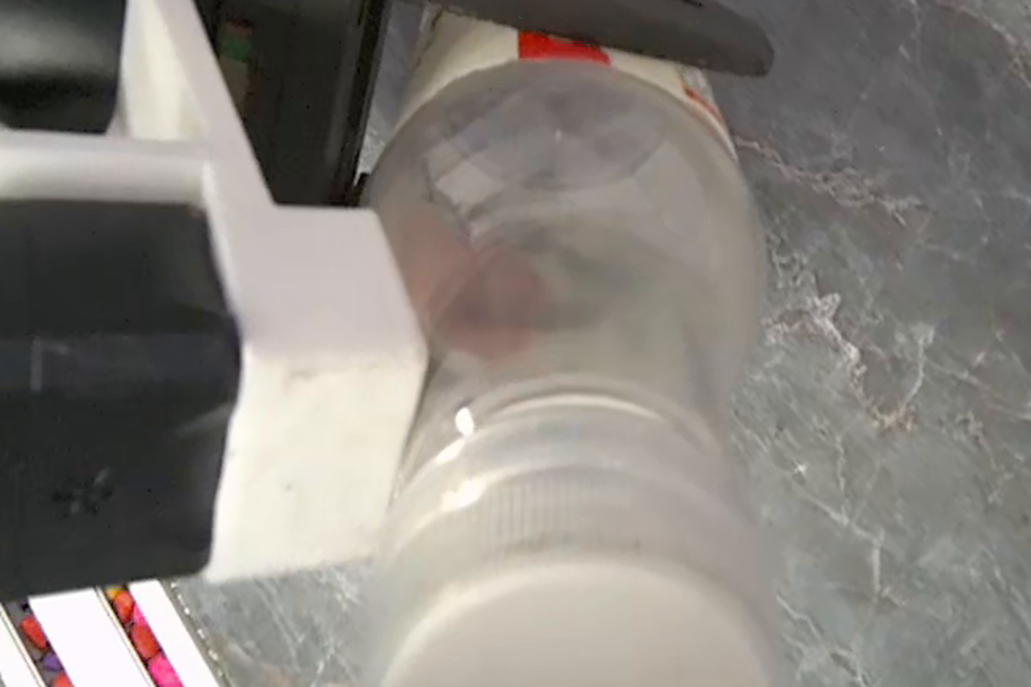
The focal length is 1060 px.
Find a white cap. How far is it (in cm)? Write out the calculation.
Location: (596, 532)
Endpoints: (381, 639), (774, 639)
Size in the image = 774 - 381 = 393 px
True size ~ 3.6 cm
Depth = focal length * true size / size in the image = 1060 * 3.6 / 393 = 9.7 cm
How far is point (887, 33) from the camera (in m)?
0.28
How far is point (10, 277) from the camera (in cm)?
10.5
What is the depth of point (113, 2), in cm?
17.2
